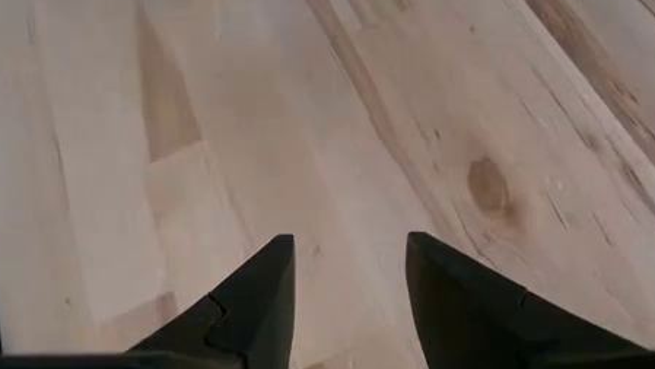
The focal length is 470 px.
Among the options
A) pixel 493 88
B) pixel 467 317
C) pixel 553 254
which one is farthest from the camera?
pixel 493 88

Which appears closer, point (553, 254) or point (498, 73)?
point (553, 254)

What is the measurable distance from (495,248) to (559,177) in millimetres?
44

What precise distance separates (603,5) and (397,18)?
0.102 metres

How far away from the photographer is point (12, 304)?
242mm

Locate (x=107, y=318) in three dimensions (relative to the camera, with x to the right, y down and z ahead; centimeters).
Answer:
(-10.9, 6.6, 23.1)

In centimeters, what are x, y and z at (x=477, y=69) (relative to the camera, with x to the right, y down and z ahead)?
(7.5, -5.8, 23.8)

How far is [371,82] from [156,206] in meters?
0.130

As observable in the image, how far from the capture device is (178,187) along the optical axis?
247 mm

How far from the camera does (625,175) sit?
209 mm

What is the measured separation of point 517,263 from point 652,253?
53 millimetres

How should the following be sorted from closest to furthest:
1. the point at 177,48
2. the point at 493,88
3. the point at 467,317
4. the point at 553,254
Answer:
the point at 467,317, the point at 553,254, the point at 493,88, the point at 177,48

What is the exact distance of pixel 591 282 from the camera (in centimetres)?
19.7

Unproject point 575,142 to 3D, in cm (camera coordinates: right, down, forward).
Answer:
(11.3, -1.9, 21.7)

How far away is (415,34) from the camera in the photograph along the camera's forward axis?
25.1cm

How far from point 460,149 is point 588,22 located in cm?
9.3

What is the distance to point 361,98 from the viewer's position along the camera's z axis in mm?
245

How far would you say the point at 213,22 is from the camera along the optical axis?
279 mm

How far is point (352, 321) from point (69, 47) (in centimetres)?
24.6

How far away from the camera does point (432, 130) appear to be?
0.232m

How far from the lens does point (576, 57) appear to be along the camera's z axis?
0.756 ft

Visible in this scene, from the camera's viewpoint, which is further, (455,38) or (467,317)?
(455,38)

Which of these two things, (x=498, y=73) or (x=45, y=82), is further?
(x=45, y=82)
